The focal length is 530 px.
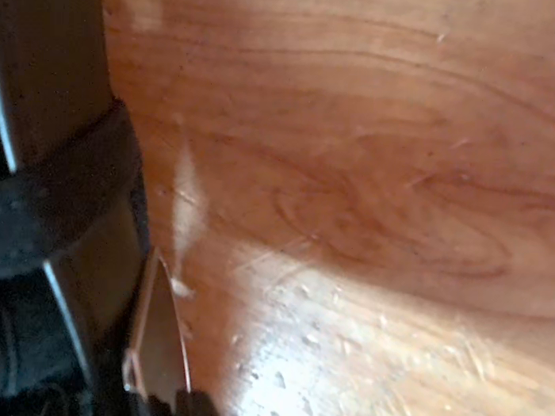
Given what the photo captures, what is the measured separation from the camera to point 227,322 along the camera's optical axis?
133 mm

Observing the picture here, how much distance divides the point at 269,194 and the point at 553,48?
5.8 cm

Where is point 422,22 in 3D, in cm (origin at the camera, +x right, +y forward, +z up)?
(2.7, 11.1, 3.4)

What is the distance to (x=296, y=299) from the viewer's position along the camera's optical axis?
130mm

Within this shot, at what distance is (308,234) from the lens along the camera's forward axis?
125mm

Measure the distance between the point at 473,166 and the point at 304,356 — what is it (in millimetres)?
53

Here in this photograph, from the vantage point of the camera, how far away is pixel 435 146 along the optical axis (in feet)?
0.385

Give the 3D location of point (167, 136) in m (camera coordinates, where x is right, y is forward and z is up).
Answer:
(-0.026, 0.123, 0.016)

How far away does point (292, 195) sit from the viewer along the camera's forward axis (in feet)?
0.404

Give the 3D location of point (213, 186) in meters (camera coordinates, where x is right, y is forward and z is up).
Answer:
(-0.015, 0.125, 0.005)

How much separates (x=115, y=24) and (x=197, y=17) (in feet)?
0.066

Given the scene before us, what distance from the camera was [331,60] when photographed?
11.5 centimetres

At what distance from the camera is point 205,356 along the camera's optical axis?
136 mm

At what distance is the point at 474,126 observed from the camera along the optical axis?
116mm

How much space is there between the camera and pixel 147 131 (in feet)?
0.403

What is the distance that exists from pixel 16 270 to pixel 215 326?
0.061 meters

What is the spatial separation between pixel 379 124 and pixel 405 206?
0.054ft

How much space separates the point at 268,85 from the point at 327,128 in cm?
1.5
